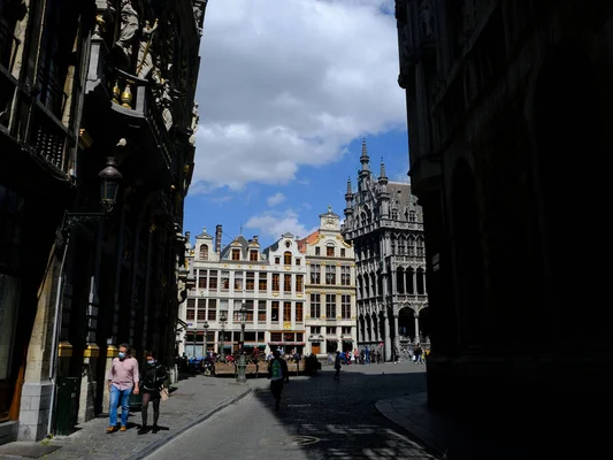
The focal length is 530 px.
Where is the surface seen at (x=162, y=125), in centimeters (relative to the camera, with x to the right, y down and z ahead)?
(-472, -342, 1759)

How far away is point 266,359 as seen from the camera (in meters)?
40.3

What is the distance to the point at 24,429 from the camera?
969 centimetres

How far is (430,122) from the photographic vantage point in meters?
17.2

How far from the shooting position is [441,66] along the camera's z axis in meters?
15.9

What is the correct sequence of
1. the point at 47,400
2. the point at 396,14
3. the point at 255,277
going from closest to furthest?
the point at 47,400
the point at 396,14
the point at 255,277

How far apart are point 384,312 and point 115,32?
5837 centimetres

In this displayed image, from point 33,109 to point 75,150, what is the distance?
1689 millimetres

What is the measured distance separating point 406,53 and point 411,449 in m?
13.6

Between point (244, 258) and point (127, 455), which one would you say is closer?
point (127, 455)

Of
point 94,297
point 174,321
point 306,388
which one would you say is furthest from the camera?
point 174,321

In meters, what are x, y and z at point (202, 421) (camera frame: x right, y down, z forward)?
(-2.61, 4.84, 13.48)

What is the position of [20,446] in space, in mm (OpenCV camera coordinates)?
(-4868, 3689, 9168)

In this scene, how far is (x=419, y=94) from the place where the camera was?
17716 millimetres

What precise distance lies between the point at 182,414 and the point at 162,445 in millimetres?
4662

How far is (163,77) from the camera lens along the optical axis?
19.7m

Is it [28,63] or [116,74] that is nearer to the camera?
[28,63]

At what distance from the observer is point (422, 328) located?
227ft

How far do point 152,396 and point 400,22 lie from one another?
15.8 m

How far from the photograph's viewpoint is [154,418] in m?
11.2

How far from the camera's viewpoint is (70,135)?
11.2m

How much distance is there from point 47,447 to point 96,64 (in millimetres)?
8047

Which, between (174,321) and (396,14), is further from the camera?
(174,321)
